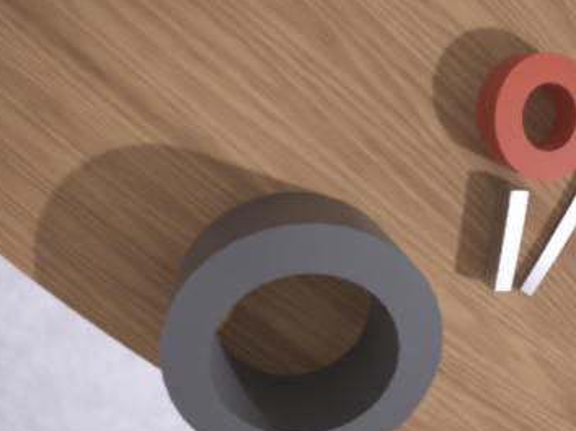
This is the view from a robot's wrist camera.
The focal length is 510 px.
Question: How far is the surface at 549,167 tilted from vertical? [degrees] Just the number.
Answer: 90

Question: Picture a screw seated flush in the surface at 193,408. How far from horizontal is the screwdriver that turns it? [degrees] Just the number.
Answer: 90

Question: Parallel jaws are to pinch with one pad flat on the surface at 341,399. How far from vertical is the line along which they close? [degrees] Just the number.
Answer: 90

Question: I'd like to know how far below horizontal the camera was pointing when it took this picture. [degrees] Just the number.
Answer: 73

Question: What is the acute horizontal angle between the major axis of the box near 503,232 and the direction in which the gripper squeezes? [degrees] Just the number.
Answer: 85

